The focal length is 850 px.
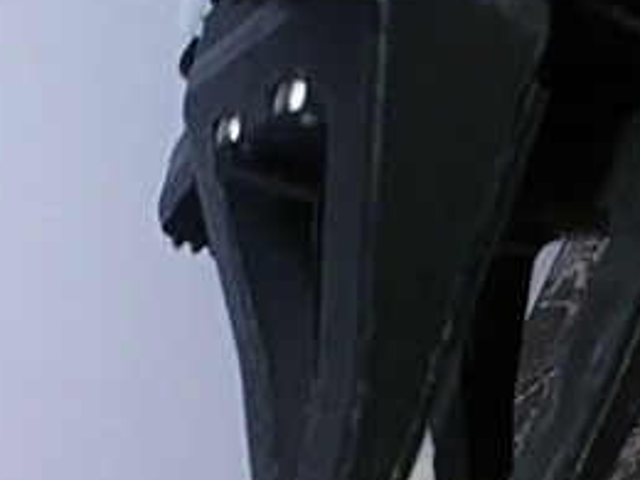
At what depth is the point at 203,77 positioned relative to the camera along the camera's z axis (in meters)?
0.13

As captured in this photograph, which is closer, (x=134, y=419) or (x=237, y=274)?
(x=237, y=274)

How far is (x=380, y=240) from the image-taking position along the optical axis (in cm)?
8.2

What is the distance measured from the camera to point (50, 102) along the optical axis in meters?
0.61

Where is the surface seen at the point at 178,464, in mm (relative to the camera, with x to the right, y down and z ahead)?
(-110, 170, 626)

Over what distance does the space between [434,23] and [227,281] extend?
2.15 inches

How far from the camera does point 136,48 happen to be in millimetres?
635

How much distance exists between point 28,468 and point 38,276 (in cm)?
14.2

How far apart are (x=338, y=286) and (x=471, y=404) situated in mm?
49

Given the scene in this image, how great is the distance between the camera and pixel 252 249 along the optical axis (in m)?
0.12

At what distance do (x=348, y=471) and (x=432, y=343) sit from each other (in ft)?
0.06

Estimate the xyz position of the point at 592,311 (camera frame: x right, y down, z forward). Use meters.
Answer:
(0.035, 0.010, 0.106)

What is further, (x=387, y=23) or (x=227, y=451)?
(x=227, y=451)

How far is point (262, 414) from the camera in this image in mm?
111

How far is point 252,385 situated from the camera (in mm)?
114

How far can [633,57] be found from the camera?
0.10 metres

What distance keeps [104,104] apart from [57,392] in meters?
0.22

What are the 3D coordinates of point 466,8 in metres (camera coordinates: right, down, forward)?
(0.014, -0.022, 0.078)

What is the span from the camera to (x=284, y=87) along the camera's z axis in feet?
0.32

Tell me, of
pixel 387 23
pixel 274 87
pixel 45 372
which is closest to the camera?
pixel 387 23

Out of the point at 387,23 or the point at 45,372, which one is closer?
the point at 387,23

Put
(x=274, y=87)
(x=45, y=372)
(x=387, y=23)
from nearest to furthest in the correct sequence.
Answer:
(x=387, y=23) < (x=274, y=87) < (x=45, y=372)
